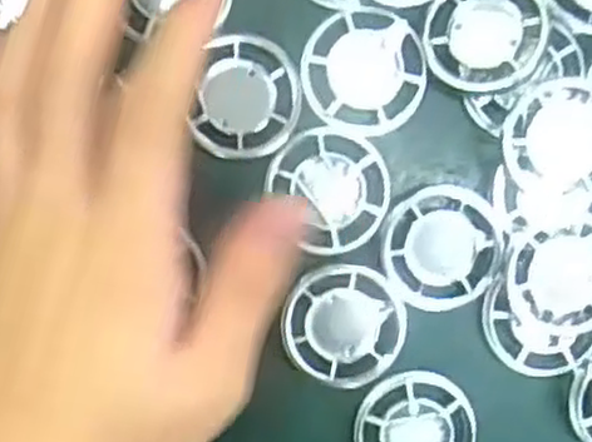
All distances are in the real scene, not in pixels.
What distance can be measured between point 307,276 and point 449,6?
0.095 m

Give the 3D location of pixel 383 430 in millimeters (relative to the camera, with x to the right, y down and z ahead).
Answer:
(28, 68, 306)

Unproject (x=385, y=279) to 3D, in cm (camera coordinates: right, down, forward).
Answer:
(2.8, 1.9, 30.1)

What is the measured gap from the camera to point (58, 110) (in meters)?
0.258

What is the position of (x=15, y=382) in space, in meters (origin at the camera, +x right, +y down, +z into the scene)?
(-0.075, 0.043, 0.255)

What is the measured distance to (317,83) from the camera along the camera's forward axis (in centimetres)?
30.1

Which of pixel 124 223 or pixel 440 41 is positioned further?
pixel 440 41

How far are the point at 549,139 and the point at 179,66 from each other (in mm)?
118

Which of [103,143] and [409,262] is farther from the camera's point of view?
[409,262]

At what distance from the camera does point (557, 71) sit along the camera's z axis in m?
0.301

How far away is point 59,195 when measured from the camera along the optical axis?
10.09 inches

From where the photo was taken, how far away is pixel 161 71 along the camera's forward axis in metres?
0.252

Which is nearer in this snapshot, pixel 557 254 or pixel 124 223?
pixel 124 223

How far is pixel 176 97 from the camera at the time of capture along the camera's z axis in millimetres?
252

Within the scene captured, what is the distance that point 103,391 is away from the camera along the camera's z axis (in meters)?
0.256

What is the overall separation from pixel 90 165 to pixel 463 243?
120 millimetres

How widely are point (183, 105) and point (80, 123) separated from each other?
0.093 feet

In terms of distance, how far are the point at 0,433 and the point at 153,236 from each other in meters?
0.067

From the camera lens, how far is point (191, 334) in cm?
26.3

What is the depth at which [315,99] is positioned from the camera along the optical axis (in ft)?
0.985
